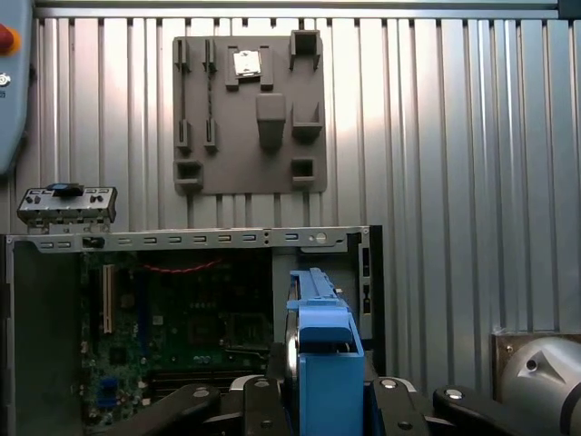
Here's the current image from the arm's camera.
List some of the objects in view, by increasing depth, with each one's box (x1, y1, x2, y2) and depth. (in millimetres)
metal bracket: [12, 227, 369, 253]; 325 mm
metal bracket: [17, 183, 117, 234]; 351 mm
silver metal cylinder: [500, 338, 581, 436]; 453 mm
green motherboard: [80, 250, 272, 434]; 466 mm
metal bracket: [492, 332, 581, 401]; 499 mm

